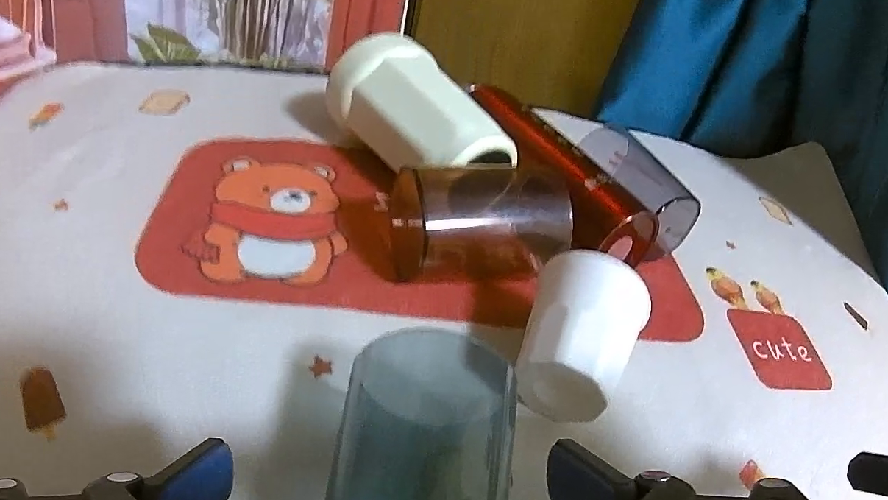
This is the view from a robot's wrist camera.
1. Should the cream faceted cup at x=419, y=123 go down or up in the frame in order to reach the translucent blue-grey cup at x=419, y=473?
Down.
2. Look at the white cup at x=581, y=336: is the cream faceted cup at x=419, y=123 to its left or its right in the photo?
Left.
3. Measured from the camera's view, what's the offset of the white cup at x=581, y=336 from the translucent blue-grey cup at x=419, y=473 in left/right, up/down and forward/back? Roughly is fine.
Right by 78mm, up by 39mm, forward by 75mm.
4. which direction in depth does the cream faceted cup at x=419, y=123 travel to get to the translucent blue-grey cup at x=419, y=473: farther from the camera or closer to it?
Closer.
